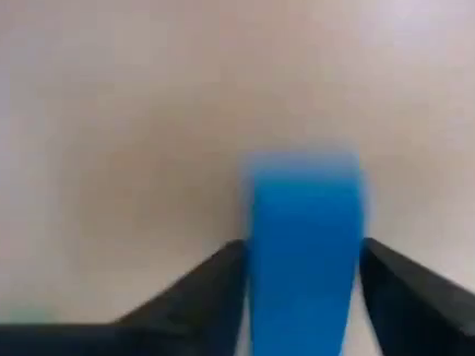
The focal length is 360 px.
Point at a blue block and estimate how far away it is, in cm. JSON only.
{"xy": [307, 190], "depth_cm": 8.3}
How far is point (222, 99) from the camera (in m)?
0.092
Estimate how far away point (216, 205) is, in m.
0.105
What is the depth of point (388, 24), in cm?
8.7
